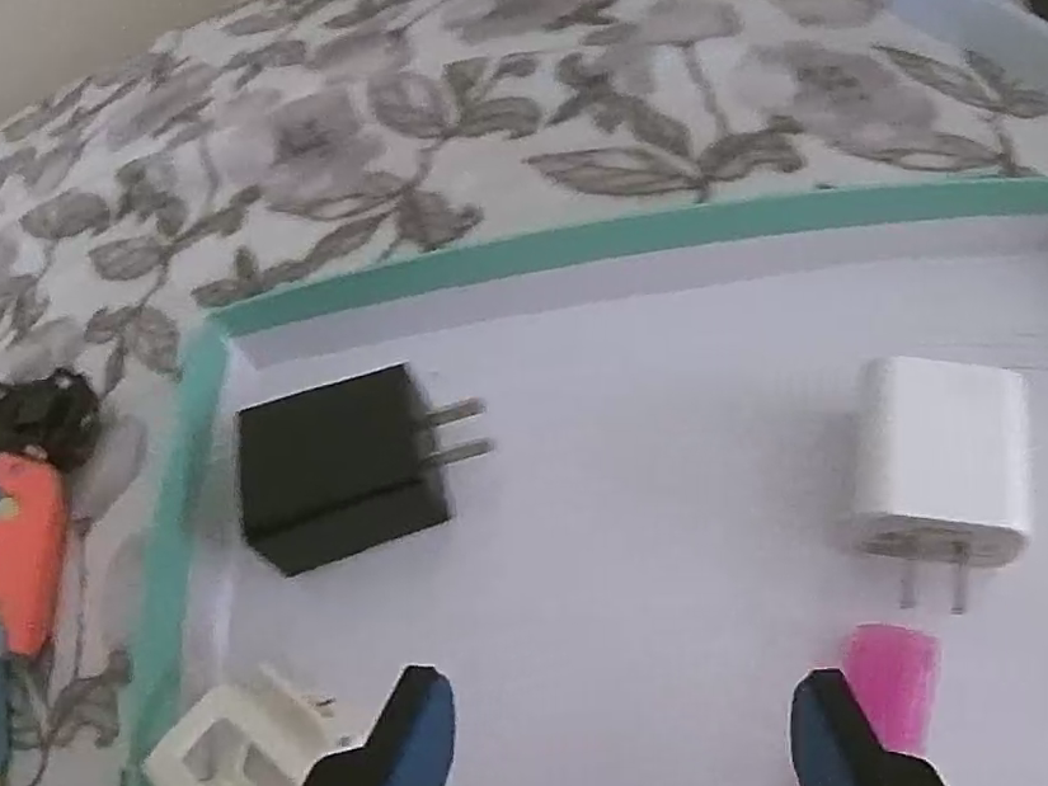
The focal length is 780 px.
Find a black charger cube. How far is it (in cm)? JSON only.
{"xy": [343, 474], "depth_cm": 18.6}
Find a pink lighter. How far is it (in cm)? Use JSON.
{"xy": [887, 663], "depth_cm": 16.2}
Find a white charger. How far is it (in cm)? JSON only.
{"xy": [943, 451], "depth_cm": 16.5}
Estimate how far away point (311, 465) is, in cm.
18.7
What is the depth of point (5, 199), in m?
0.353
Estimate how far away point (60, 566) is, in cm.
22.6
